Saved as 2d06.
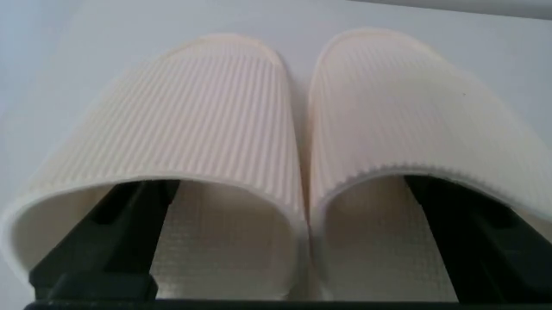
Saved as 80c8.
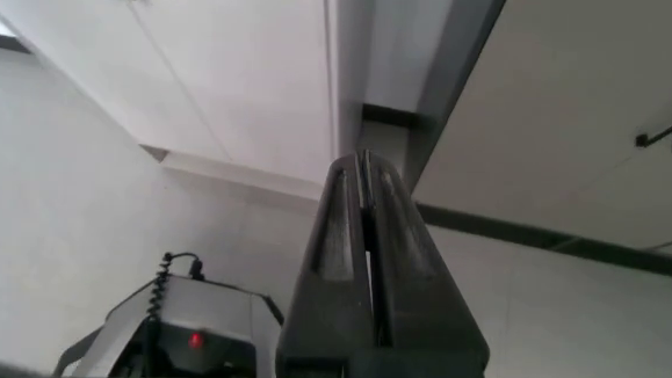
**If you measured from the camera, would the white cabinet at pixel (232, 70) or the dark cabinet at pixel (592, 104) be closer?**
The dark cabinet.

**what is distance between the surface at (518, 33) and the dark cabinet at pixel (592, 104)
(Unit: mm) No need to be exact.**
Approx. 204 mm.

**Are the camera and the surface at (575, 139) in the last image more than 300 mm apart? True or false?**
True.

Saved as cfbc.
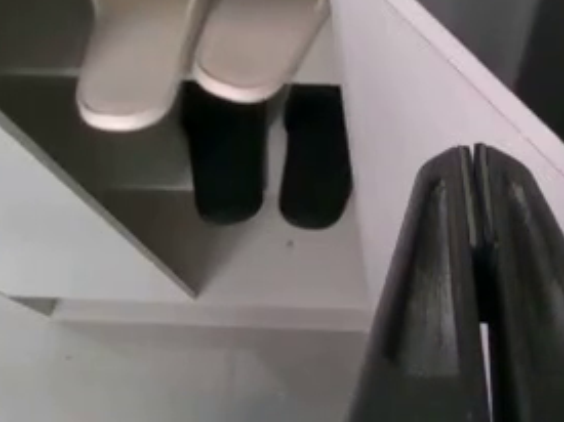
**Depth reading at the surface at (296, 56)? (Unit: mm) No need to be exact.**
Approx. 569 mm.

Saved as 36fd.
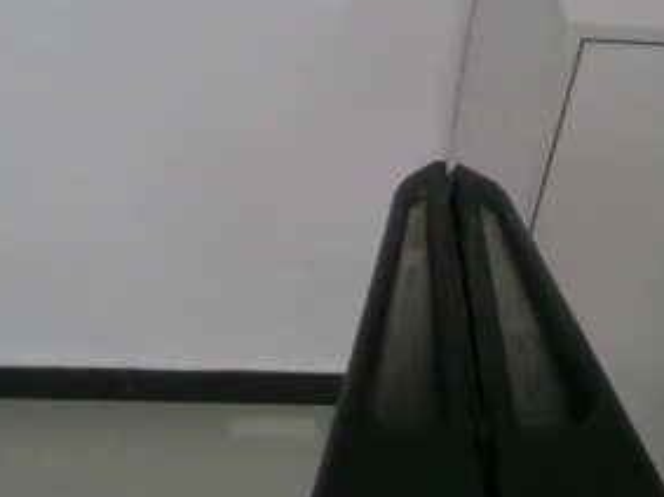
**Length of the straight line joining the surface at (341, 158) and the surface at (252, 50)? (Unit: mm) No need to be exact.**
Approx. 172 mm.

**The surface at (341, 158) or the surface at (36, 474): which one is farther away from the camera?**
The surface at (36, 474).

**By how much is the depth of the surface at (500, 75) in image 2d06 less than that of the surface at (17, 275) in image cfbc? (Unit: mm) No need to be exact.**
744 mm.

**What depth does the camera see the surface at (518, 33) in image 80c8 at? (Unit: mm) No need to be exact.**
Approx. 471 mm.

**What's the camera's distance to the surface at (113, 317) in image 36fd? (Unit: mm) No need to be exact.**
Approx. 1111 mm.

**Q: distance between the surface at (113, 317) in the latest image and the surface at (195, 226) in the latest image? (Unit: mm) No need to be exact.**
Approx. 222 mm.

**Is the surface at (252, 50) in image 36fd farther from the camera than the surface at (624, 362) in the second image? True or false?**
False.

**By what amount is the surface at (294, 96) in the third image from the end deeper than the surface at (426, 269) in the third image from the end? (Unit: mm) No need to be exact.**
Approx. 620 mm.

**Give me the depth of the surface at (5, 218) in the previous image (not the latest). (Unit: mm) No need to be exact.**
Approx. 727 mm.

